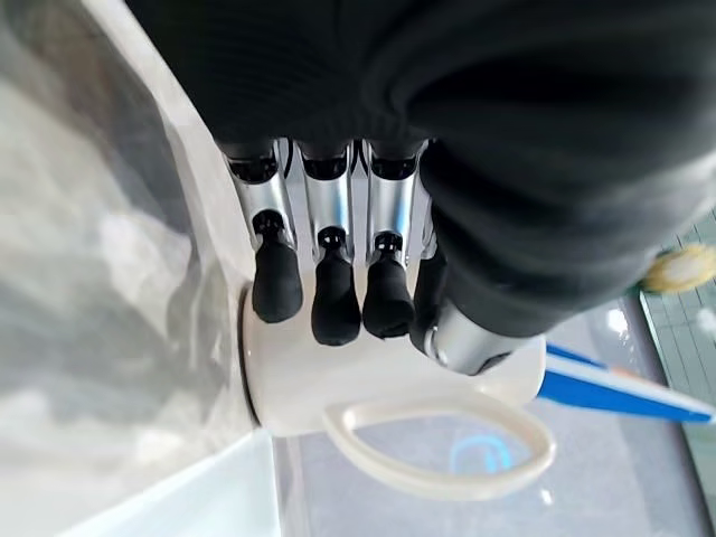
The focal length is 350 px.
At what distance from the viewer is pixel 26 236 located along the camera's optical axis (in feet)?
0.261

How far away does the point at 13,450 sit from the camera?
2.73 inches

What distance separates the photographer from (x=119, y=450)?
0.100 metres

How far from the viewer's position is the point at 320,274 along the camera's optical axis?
0.137 meters

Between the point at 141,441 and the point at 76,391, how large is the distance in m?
0.033

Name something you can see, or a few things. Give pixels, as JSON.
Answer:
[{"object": "cream cup", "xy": [392, 386]}]

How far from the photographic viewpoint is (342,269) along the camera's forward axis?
0.458 ft

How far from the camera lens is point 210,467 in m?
0.155

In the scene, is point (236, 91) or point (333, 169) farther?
point (333, 169)

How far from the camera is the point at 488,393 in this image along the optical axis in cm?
17.9

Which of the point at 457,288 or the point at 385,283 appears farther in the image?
the point at 385,283

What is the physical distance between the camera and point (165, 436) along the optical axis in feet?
0.409

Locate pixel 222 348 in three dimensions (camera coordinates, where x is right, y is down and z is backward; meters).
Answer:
(-0.072, 0.029, -0.175)

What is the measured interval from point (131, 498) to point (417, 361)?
12.6cm

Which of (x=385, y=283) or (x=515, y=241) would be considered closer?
(x=515, y=241)

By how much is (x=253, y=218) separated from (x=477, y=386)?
0.134 m

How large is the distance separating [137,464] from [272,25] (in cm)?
12.3

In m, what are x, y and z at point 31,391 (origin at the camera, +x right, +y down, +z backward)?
(-0.073, 0.022, -0.076)
